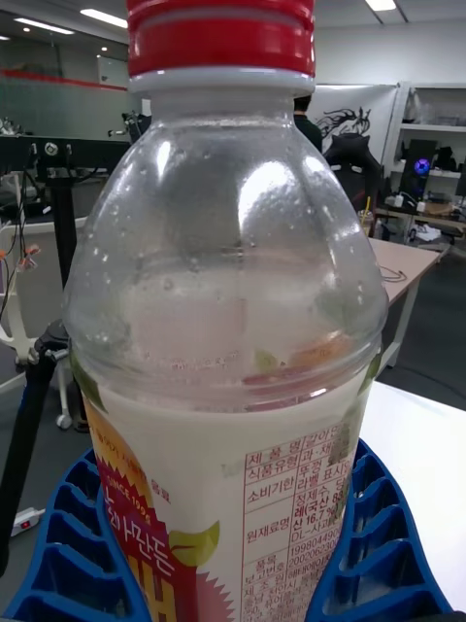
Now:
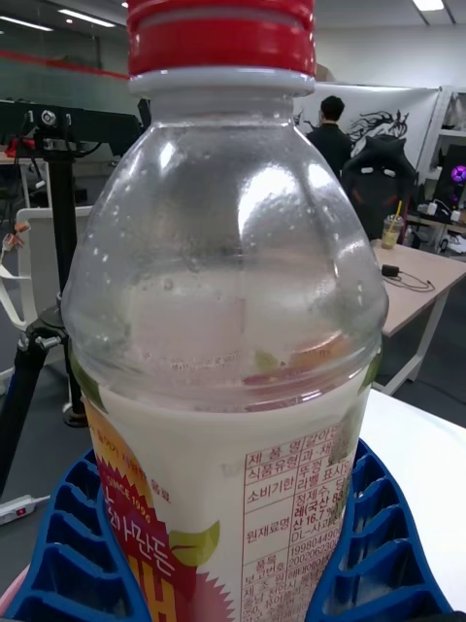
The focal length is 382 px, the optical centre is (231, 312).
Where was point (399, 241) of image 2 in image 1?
[370, 234]
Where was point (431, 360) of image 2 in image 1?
[408, 345]
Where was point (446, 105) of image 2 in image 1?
[404, 100]
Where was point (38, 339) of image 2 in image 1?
[48, 352]
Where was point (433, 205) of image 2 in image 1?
[399, 197]
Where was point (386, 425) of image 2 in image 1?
[372, 405]
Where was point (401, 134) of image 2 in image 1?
[364, 130]
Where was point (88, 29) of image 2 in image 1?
[47, 38]
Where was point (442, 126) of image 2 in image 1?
[402, 121]
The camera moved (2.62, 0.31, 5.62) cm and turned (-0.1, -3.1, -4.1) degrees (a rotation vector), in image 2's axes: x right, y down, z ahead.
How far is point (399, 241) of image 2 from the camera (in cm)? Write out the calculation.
Same point in image 1: (370, 234)
Lens distortion: small
With the camera's turn undone = (370, 234) rotated by (0.1, 3.1, 4.1) degrees = (399, 243)
Disparity in y = 243 - 241 = 2 px, too small to triangulate
Depth ≈ 249.5 cm
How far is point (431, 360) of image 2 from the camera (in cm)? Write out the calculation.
Same point in image 1: (408, 345)
Lens distortion: small
With the camera's turn undone = (408, 345) rotated by (0.1, 3.1, 4.1) degrees = (431, 359)
Disparity in y = 359 - 360 = -1 px, too small to triangulate
Depth ≈ 255.7 cm
